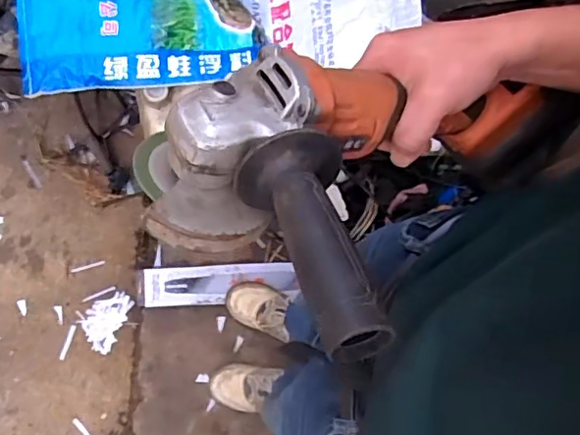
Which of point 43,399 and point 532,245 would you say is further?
point 43,399

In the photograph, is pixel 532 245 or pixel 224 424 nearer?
pixel 532 245

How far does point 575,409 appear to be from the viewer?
26.1 centimetres

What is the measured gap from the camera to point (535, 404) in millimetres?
285

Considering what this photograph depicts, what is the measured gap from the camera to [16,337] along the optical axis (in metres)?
1.406

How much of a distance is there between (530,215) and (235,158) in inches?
8.03

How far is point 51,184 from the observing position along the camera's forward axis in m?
1.514

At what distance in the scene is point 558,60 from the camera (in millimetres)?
405

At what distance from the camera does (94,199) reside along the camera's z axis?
148.0cm

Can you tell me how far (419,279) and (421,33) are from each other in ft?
0.599

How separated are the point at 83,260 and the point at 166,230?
123.5 centimetres

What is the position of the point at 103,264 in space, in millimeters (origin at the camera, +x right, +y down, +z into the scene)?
(-511, 129, 1481)

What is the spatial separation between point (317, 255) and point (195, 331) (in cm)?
111.6

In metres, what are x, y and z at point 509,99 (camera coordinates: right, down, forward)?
(0.165, -0.090, 0.457)

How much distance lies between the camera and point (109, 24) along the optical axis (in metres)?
1.058

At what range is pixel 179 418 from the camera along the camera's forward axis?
131.0 cm

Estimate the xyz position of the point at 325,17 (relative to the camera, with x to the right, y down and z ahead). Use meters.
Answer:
(0.069, -0.433, 1.248)

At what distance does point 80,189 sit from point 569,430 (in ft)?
4.714

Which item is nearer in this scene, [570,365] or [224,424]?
[570,365]

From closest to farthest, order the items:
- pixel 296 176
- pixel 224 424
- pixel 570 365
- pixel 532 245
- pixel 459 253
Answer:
pixel 570 365 < pixel 296 176 < pixel 532 245 < pixel 459 253 < pixel 224 424

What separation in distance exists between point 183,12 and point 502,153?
787 mm

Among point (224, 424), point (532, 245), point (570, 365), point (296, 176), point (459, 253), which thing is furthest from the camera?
point (224, 424)

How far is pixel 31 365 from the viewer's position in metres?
1.383
